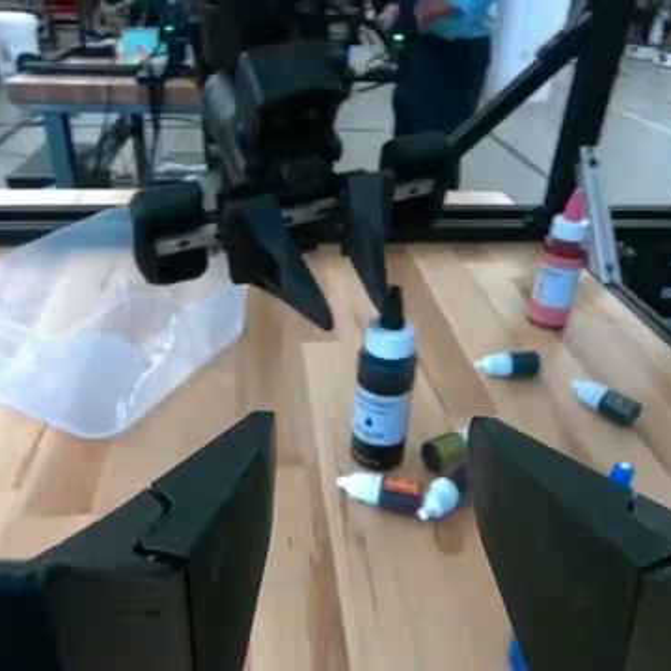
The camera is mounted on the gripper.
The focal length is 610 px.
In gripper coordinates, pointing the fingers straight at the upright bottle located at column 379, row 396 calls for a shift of 0.7 inches to the right and 3.7 inches down.
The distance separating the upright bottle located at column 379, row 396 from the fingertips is 9.4 inches.
